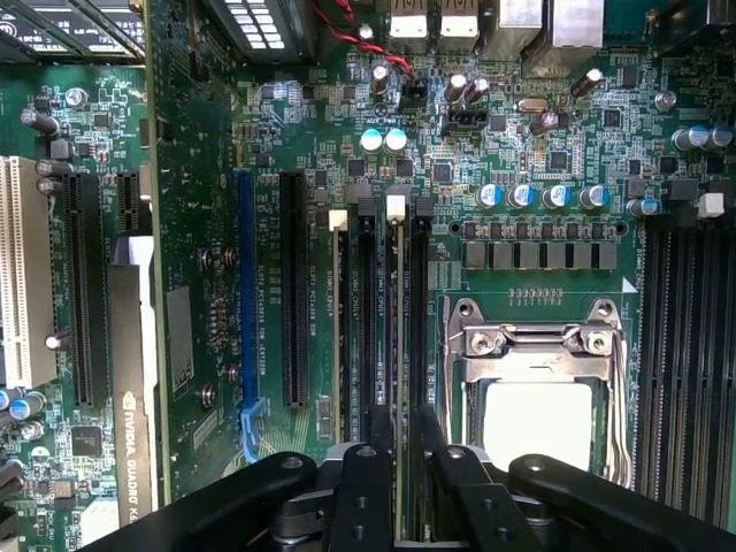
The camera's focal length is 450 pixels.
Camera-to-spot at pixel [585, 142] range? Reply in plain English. 17.7 cm from the camera.
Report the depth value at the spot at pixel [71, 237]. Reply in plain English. Somewhere near 16.9 cm.
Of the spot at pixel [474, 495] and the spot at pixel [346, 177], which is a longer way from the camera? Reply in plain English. The spot at pixel [346, 177], by depth.
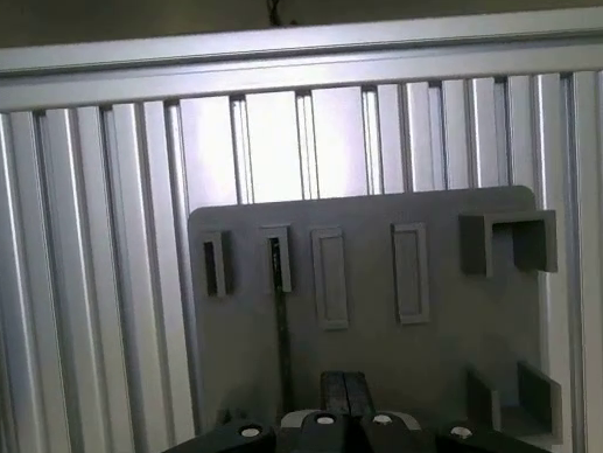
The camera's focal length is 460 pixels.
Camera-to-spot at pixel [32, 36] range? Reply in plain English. 112.4 cm from the camera.
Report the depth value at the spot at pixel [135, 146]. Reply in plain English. Somewhere near 27.9 cm.
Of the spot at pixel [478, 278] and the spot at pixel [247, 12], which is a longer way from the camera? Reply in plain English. The spot at pixel [247, 12], by depth.
